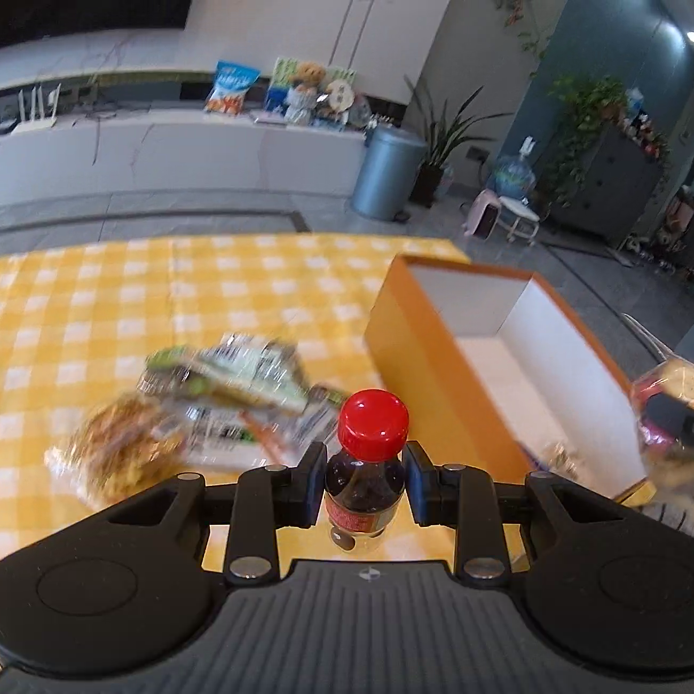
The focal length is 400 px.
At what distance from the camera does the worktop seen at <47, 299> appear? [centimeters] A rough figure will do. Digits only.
34
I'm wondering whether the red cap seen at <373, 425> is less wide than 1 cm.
no
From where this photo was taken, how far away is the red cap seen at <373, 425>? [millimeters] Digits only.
116
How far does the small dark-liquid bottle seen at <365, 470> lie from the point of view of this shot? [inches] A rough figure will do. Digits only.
5
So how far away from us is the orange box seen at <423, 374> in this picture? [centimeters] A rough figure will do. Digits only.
33
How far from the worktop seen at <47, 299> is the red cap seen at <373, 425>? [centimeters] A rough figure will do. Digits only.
45
